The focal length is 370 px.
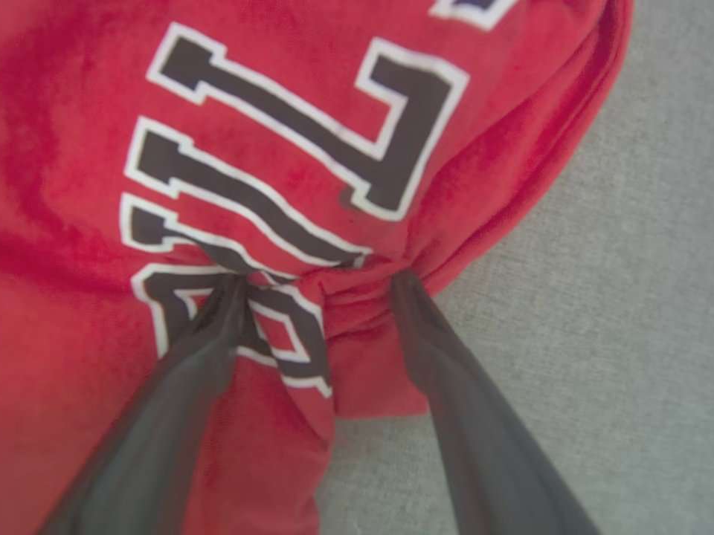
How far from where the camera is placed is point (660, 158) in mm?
102

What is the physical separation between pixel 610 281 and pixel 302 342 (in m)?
0.09

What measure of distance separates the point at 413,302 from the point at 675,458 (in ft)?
0.39

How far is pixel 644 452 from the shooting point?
0.403ft

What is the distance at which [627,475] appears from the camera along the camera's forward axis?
0.406 feet

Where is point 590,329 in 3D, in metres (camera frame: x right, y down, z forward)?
(0.068, 0.018, 0.108)

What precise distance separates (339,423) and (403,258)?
49mm

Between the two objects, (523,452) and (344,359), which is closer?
(523,452)

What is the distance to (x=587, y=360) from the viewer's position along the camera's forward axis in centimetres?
11.1

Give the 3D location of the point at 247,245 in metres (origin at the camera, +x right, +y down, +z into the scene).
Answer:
(-0.026, -0.005, 0.085)

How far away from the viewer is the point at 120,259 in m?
0.09

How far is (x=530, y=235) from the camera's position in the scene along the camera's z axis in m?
0.10

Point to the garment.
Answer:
(44, 356)

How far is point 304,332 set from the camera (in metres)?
0.09

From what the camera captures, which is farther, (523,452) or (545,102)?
(545,102)

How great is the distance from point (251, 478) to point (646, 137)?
14.2cm

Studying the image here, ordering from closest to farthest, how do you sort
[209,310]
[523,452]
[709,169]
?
[523,452], [209,310], [709,169]

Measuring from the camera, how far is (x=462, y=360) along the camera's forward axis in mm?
74
